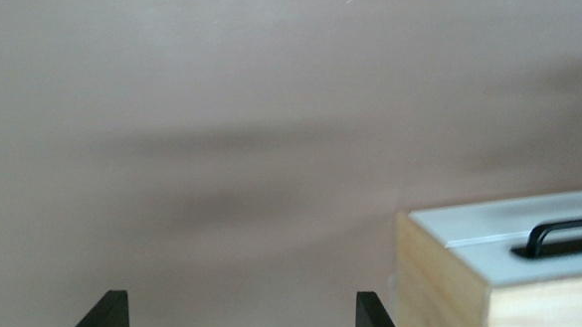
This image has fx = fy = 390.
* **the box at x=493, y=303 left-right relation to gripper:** Right
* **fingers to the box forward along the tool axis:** 20.4 cm
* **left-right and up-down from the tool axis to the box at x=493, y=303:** 23.3 cm to the right, 10.4 cm down
